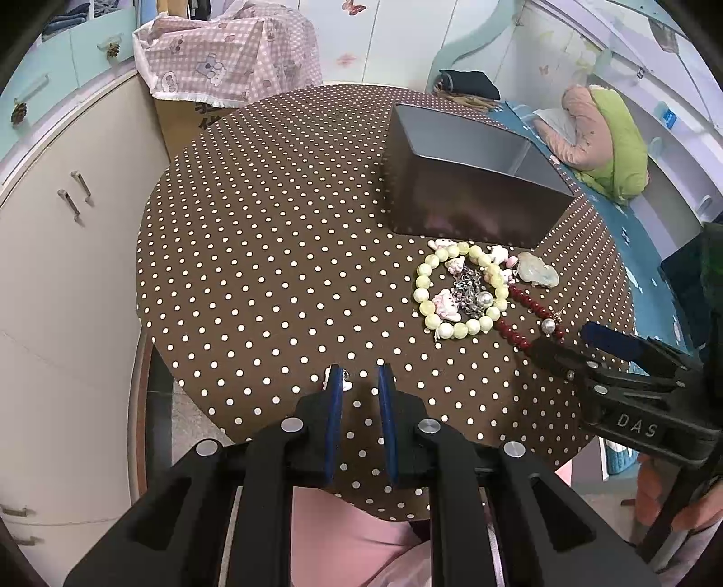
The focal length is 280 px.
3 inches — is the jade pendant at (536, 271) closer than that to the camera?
No.
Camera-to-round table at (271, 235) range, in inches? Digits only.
7.4
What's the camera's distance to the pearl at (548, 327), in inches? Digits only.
6.9
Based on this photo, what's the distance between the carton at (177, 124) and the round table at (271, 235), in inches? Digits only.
39.0
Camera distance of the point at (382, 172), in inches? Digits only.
9.1
